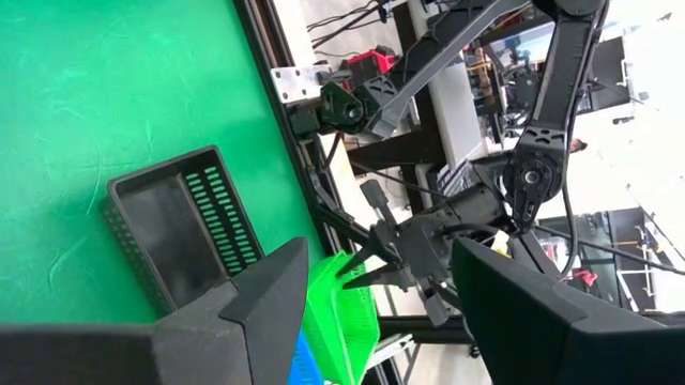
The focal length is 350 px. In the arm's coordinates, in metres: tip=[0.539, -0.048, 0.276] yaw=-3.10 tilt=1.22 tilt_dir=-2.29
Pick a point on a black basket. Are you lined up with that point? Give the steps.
Black basket: pixel (174, 212)
Going straight down, the gripper lands at: (2, 300)
Offset right in the image ~ 0.100 m
Offset up in the image ~ 0.091 m
Image right, in the arm's axes = (cos(yaw), sin(yaw)) = (cos(-3.10), sin(-3.10)) = (-0.999, -0.042)
Image up, in the arm's axes = (-sin(yaw), cos(yaw)) = (0.042, -0.999)
Move = offset right * image right + offset up * image up = 0.100 * (-0.999, -0.042) + 0.091 * (0.042, -0.999) = (-0.096, -0.095) m
Target = tip + move = (0.539, -0.048) + (-0.096, -0.095) = (0.443, -0.143) m
Distance to move = sqrt((-0.096)**2 + (-0.095)**2) = 0.135 m
Lined up (within 0.02 m)? 0.135 >= 0.02, so no
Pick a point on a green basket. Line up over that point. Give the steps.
Green basket: pixel (340, 354)
Going straight down, the gripper lands at: (2, 300)
Offset right in the image ~ 0.323 m
Offset up in the image ~ -0.040 m
Image right, in the arm's axes = (cos(yaw), sin(yaw)) = (cos(-3.10), sin(-3.10)) = (-0.999, -0.042)
Image up, in the arm's axes = (-sin(yaw), cos(yaw)) = (0.042, -0.999)
Move = offset right * image right + offset up * image up = 0.323 * (-0.999, -0.042) + (-0.040) * (0.042, -0.999) = (-0.324, 0.026) m
Target = tip + move = (0.539, -0.048) + (-0.324, 0.026) = (0.215, -0.022) m
Distance to move = sqrt((-0.324)**2 + 0.026**2) = 0.325 m
Lined up already (within 0.02 m)? 0.325 >= 0.02, so no
